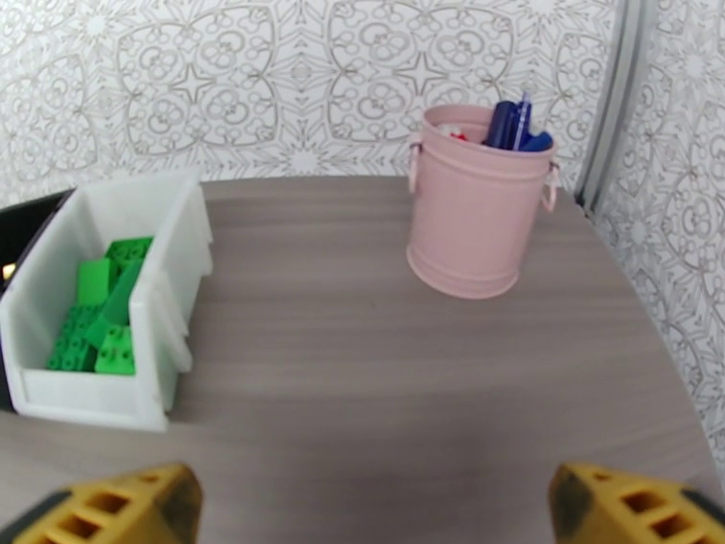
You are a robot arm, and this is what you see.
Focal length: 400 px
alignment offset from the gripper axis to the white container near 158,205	6.8 in to the left and 0.9 in up
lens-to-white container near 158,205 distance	10.5 in
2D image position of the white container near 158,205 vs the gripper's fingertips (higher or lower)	higher
